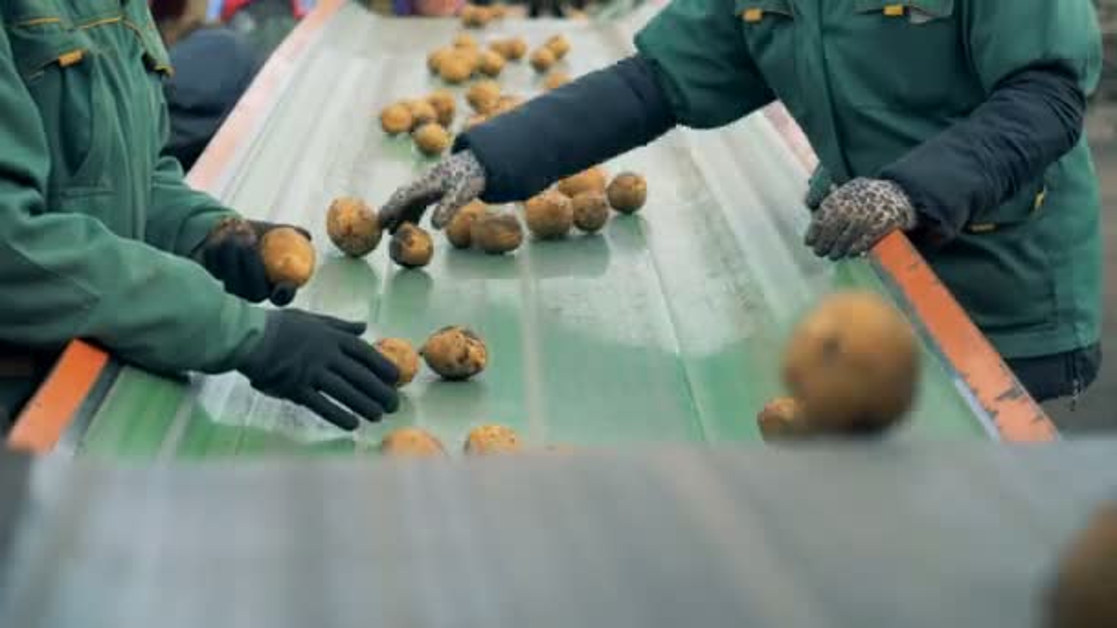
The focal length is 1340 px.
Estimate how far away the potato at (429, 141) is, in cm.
334.6
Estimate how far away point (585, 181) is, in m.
2.967
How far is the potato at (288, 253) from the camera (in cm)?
226.6
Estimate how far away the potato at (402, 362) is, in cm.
208.6
